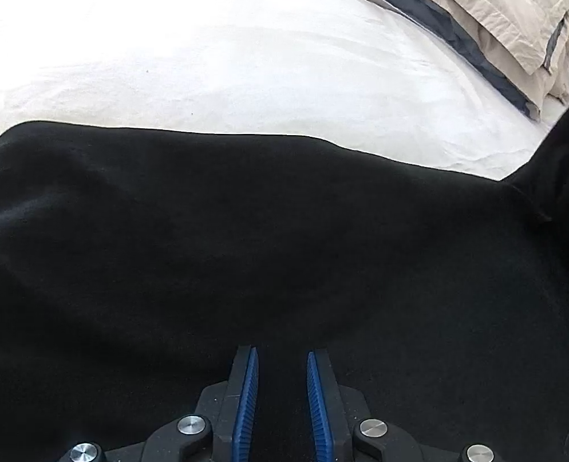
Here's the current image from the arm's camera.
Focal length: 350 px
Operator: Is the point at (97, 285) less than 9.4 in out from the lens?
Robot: Yep.
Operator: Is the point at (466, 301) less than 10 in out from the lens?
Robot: Yep.
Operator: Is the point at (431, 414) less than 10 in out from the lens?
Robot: Yep.
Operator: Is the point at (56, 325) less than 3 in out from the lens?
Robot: Nope.
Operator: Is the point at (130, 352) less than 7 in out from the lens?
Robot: Yep.
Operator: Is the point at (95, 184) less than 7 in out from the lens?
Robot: Yep.
